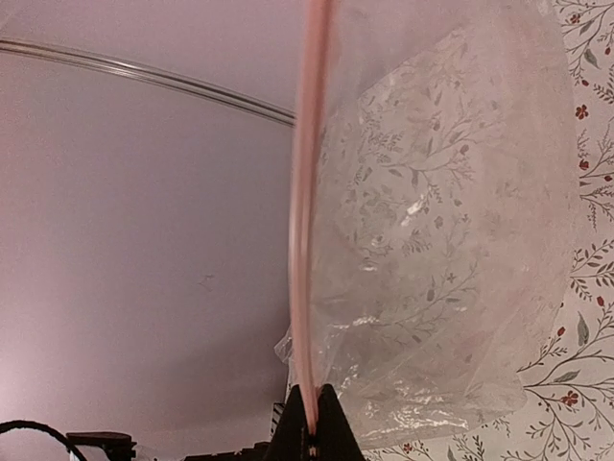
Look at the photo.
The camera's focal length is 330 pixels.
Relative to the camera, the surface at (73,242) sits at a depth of 56.8 centimetres.
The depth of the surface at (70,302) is 54.6 centimetres.
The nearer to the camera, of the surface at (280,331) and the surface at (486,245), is the surface at (486,245).
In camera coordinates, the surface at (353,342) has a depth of 53.7 centimetres.
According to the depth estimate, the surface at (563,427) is 20.1 centimetres from the camera.
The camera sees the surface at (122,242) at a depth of 62.2 centimetres.
